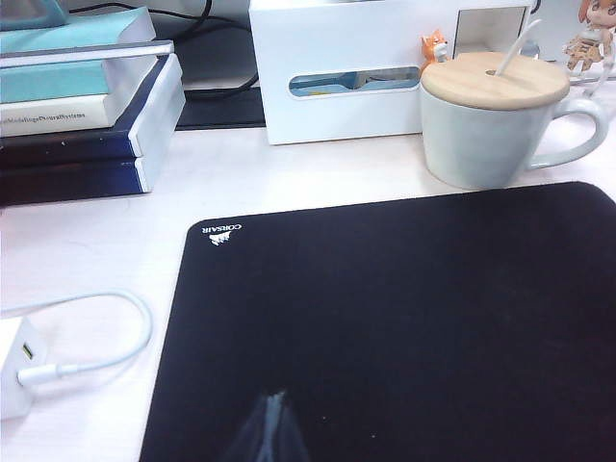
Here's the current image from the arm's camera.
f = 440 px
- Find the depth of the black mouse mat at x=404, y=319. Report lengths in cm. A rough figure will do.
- 25 cm or so.
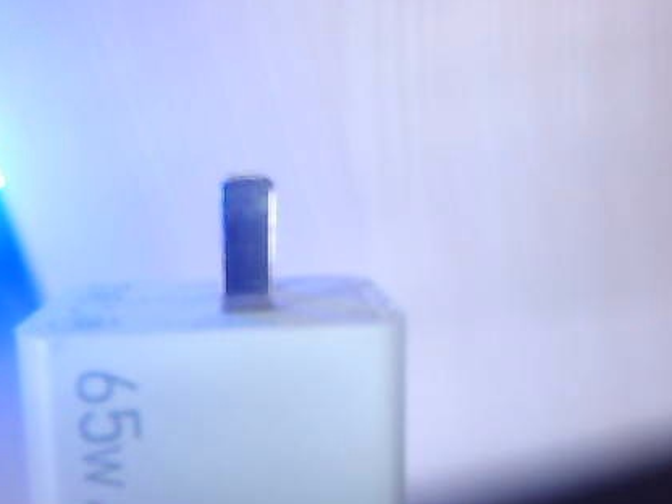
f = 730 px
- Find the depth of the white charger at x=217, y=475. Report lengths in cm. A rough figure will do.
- 8 cm or so.
